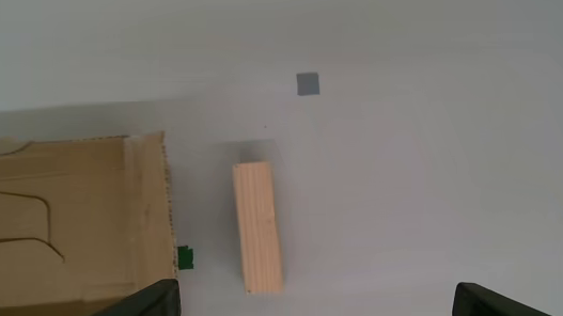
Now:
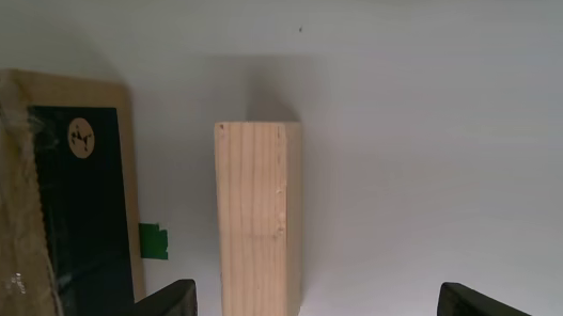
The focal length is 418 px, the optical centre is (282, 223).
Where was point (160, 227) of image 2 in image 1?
[189, 247]
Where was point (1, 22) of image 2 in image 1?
[87, 137]
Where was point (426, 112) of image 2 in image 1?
[338, 162]
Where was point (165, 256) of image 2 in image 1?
[191, 267]
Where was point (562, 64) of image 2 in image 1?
[397, 132]
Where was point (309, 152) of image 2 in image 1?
[277, 190]
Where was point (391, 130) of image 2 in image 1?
[321, 173]
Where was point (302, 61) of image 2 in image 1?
[268, 142]
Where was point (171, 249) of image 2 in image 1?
[195, 261]
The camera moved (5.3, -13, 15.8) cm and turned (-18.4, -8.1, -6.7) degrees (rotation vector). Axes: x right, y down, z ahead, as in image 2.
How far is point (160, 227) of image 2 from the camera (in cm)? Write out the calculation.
Match in image 1: (189, 247)
Lens distortion: small
Without the rotation = (189, 247) rotated by (18.4, 8.1, 6.7) degrees = (253, 103)
Shift in y = 103 - 227 = -124 px
Pixels from centre = 103 - 223 = -120 px
Depth = (focal length × move down - pixels from centre × move ahead) / shift = (418 × (-13) - (-120) × 15.8) / (-124) = (-5434 - (-1896)) / (-124) = -3538 / (-124) = 28.5 cm
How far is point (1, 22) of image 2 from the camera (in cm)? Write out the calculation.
Match in image 1: (87, 137)
Lens distortion: small
Without the rotation = (87, 137) rotated by (18.4, 8.1, 6.7) degrees = (155, -31)
Shift in x = 155 - 1 = 154 px
Pixels from centre = 155 - 282 = -127 px
Depth = (focal length × move right - pixels from centre × move ahead) / shift = (418 × 5.3 - (-127) × 15.8) / 154 = (2215.4 - (-2006.6)) / 154 = 4222 / 154 = 27.4 cm
